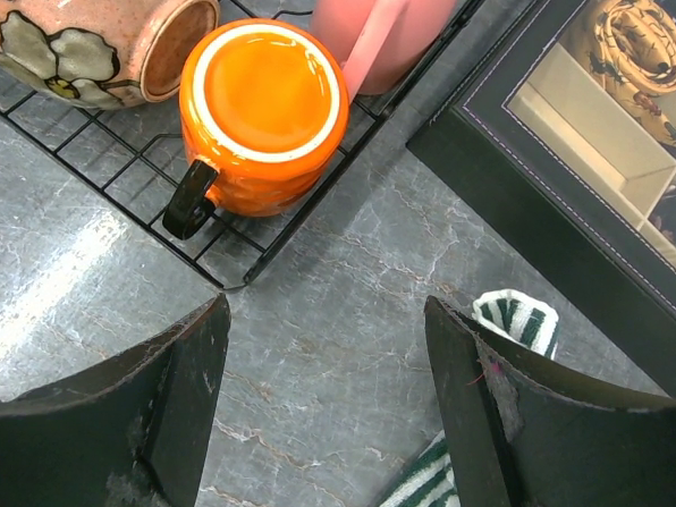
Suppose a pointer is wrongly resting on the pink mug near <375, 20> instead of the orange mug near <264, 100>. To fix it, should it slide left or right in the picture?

left

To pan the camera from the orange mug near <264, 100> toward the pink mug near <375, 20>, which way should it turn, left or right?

right

